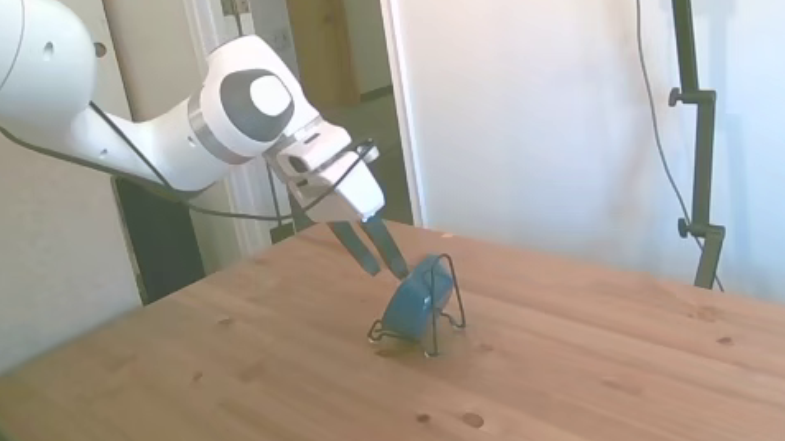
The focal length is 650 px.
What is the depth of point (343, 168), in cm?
74.2
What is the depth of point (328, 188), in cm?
78.5
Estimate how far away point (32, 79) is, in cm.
48.6
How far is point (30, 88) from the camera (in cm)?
48.9
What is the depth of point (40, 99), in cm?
50.1
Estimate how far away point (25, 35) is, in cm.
48.0
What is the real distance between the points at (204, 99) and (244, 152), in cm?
6.9
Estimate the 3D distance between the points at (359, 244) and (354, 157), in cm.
17.7
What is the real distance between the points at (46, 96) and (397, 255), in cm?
43.4
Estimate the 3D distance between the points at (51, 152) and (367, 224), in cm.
34.0
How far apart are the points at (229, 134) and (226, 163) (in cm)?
4.5
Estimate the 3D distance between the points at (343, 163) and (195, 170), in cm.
16.1
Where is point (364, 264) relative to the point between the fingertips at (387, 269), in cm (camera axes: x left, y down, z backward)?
3.4, -0.1, -2.8
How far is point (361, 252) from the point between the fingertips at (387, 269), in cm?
5.0
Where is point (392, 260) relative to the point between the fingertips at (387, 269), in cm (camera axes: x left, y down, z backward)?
-1.0, -2.0, 4.9
